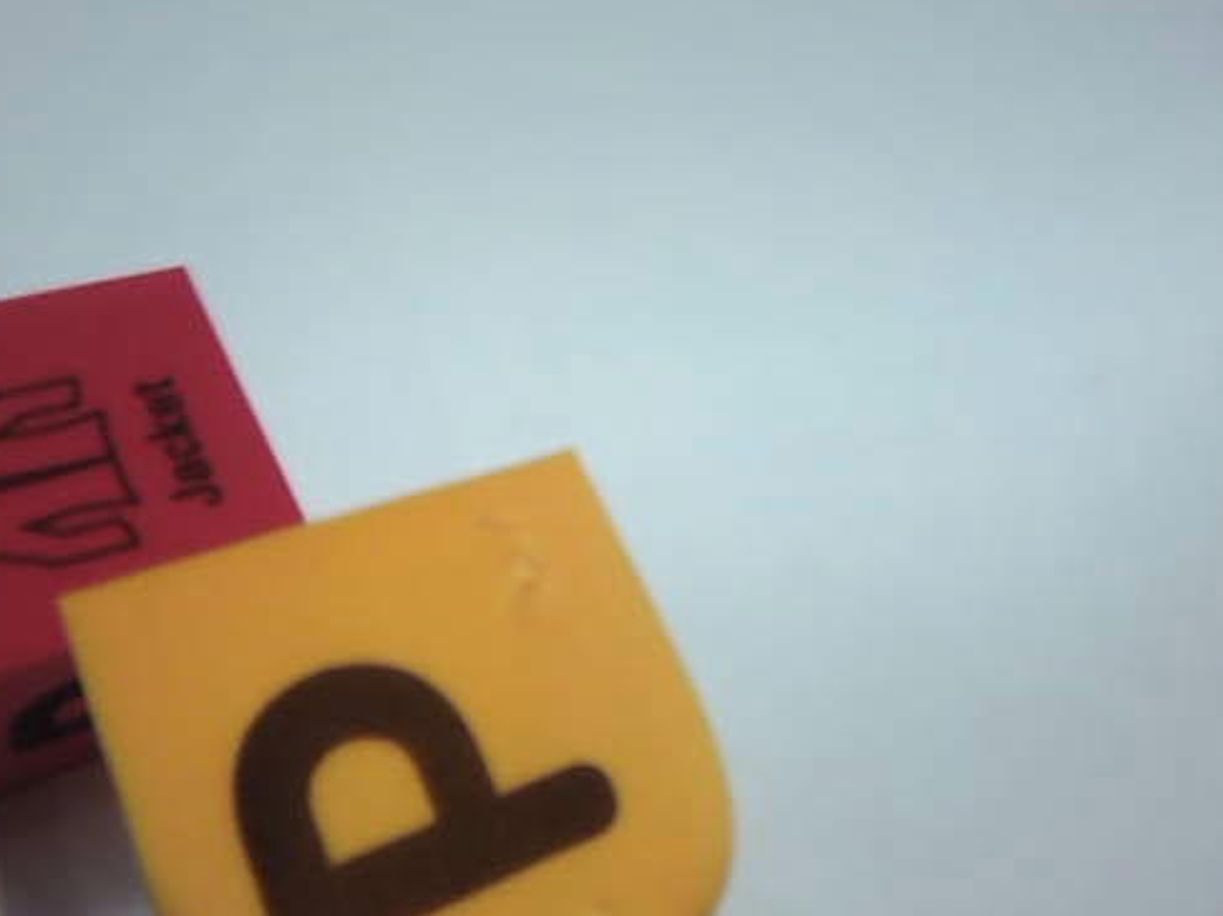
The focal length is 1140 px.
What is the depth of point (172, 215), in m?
0.235
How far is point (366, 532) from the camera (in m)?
0.110
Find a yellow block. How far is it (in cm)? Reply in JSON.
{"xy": [406, 733], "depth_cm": 10.2}
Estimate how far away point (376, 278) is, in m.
0.245
